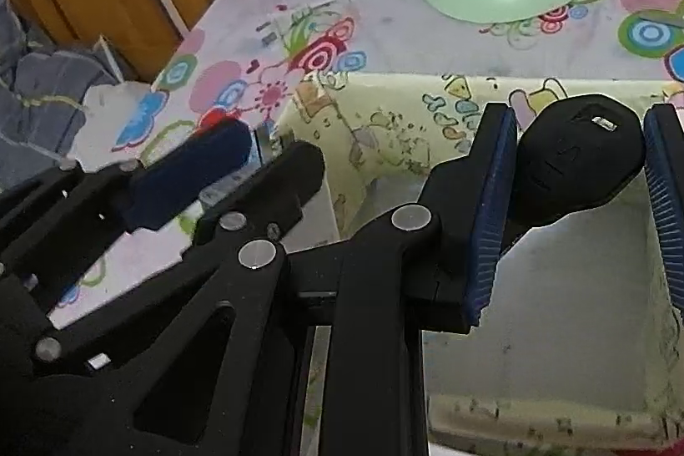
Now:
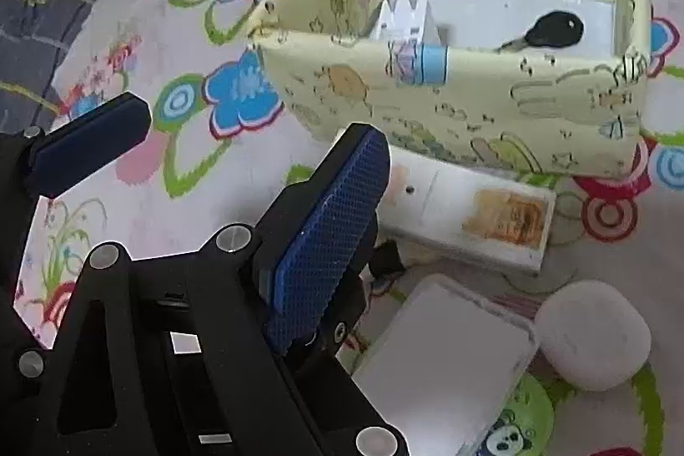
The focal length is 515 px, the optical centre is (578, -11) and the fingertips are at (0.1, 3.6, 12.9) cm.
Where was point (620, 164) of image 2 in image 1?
[659, 447]
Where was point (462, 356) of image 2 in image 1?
out of view
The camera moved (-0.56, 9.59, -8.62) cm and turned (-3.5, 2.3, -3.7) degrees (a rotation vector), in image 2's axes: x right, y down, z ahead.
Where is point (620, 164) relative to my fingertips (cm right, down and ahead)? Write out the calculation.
Match in image 1: (659, 447)
Lens distortion: too large to triangulate
Depth by eye ≈ 24.9 cm
Right of the camera ≈ 2.1 cm
Down from the camera ≈ 8.8 cm
Offset = (right, down, depth) - fingertips = (2.1, 8.8, 24.9) - (0.1, 3.6, 12.9) = (2.0, 5.2, 12.0) cm
Would closing now pinch that exact spot? no
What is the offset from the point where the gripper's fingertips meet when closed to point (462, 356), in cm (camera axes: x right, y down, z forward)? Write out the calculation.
Match in image 1: out of view, so can't triangulate
Depth by eye ≈ 16.4 cm
Right of the camera ≈ -4.6 cm
Down from the camera ≈ 14.6 cm
Offset = (right, down, depth) - fingertips = (-4.6, 14.6, 16.4) - (0.1, 3.6, 12.9) = (-4.7, 11.0, 3.5) cm
Would closing now pinch that exact spot? no
